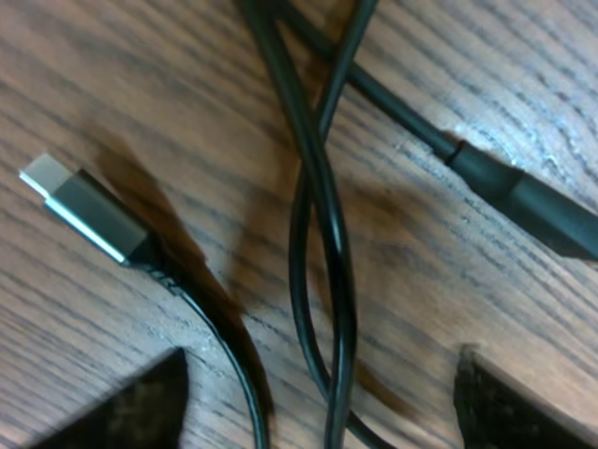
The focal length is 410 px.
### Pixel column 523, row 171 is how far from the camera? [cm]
About 8.0 cm.

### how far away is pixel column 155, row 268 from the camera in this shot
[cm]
About 10.2 cm.

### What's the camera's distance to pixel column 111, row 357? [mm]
About 119 mm.

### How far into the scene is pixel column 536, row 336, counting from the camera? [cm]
About 10.1 cm.

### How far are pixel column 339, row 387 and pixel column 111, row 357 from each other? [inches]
About 2.6 in.

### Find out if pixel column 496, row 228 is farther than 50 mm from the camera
Yes.

